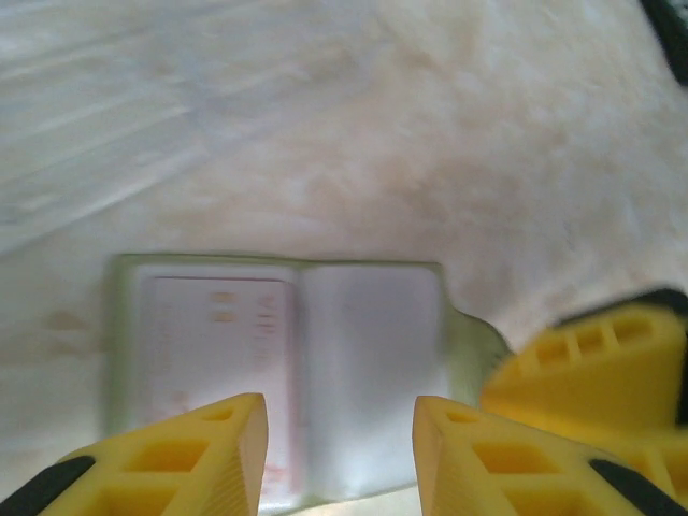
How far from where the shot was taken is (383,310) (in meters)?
0.200

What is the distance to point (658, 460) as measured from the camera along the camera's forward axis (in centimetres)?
9.4

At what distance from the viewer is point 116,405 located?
15.7cm

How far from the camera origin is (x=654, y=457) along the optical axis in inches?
3.71

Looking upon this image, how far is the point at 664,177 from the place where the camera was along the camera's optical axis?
13.31 inches

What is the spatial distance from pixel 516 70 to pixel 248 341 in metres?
0.257

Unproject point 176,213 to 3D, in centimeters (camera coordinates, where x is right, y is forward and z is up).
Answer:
(-6.8, 18.0, 2.1)

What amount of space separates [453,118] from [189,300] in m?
0.186

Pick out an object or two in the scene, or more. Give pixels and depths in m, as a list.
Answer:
- card holder (366, 356): 0.189 m

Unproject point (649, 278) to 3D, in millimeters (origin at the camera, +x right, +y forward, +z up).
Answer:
(227, 303, -13)

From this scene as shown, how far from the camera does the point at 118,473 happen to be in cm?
6.0

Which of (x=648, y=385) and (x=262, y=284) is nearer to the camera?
(x=648, y=385)

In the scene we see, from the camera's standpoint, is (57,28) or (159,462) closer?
(159,462)

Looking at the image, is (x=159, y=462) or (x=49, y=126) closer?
(x=159, y=462)

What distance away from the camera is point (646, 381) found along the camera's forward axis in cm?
12.1

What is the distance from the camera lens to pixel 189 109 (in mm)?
191

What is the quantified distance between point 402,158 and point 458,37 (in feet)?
0.347

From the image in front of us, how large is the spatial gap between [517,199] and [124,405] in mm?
240
